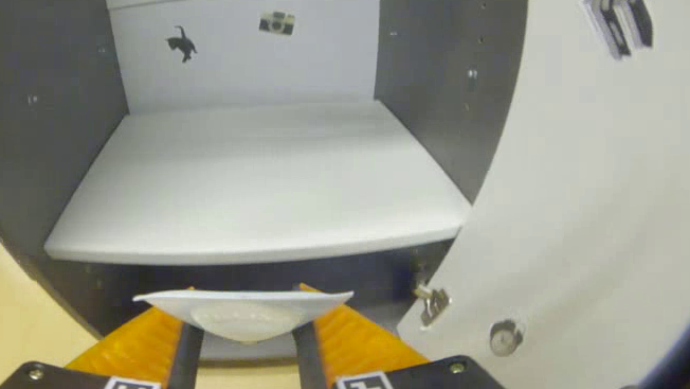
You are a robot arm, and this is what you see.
I want to know how far the point at (x=450, y=9) is from the camera. (in centimeters) Tell me briefly.

25.6 centimeters, roughly.

What is the distance between the camera and the point at (x=341, y=113) (centimeters)? Tell me briefly.

Close to 42.7 centimeters.

Check: the point at (x=542, y=201) nearer than 26 centimeters to camera? Yes or no?

yes

depth of the point at (x=91, y=227)
(in centimeters) Tell me briefly.

About 21.2 centimeters from the camera.

How far is it from the point at (x=341, y=113) over to the point at (x=91, y=227) (centimeters)? Answer in a sentence.

The distance is about 32.1 centimeters.

Determine whether the point at (x=513, y=280) is positioned at a distance of less than 14 centimeters from the camera. Yes or no?

no

